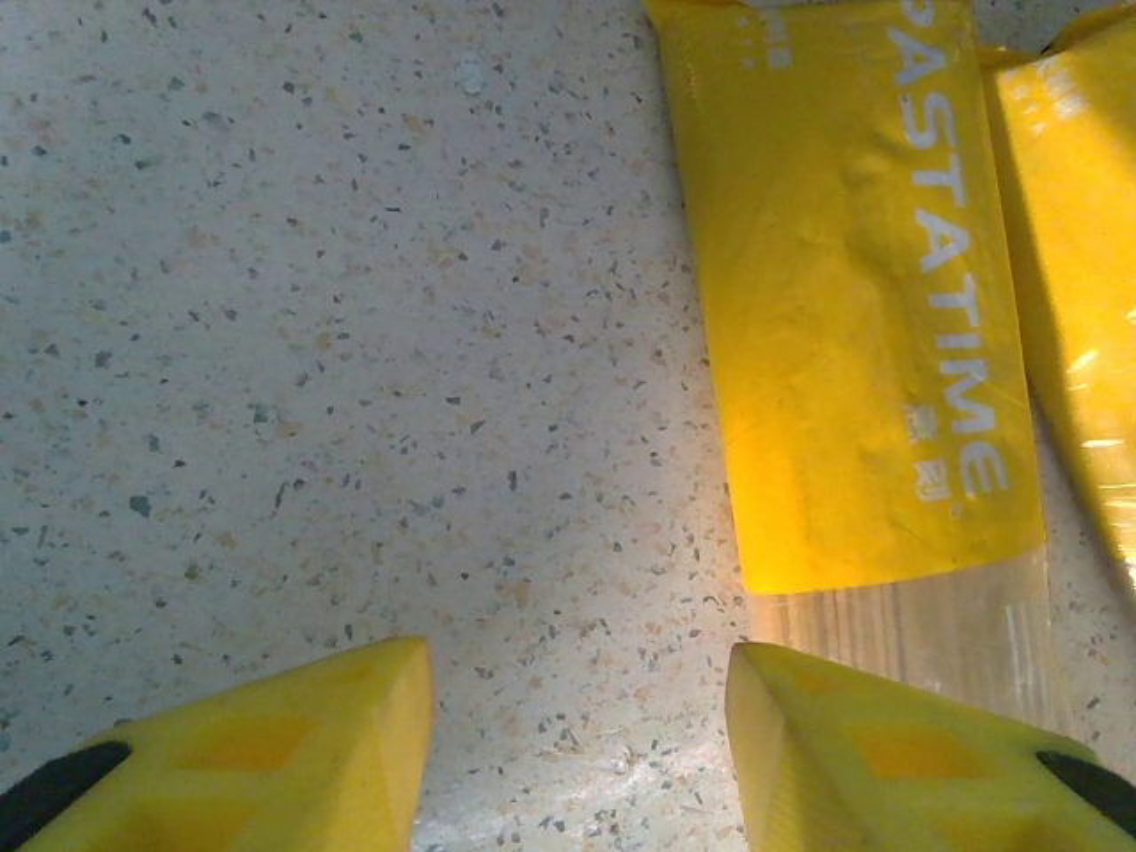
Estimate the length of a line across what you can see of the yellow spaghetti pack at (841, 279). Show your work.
Physical span ≈ 7.6 cm
Endpoints: (703, 302), (1006, 252)
Span in pixels = √((1006 − 703)² + (302 − 252)²) = 307 px
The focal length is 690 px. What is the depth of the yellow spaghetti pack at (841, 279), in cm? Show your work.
Distance from the camera = focal length × physical span ÷ span in pixels = 690 × 7.6 ÷ 307 = 17.1 cm
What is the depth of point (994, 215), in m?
0.169
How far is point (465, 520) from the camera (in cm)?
15.0
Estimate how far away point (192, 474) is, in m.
0.133
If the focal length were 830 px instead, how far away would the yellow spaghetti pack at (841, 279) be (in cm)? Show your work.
Distance from the camera = focal length × physical span ÷ span in pixels = 830 × 7.6 ÷ 307 = 20.5 cm
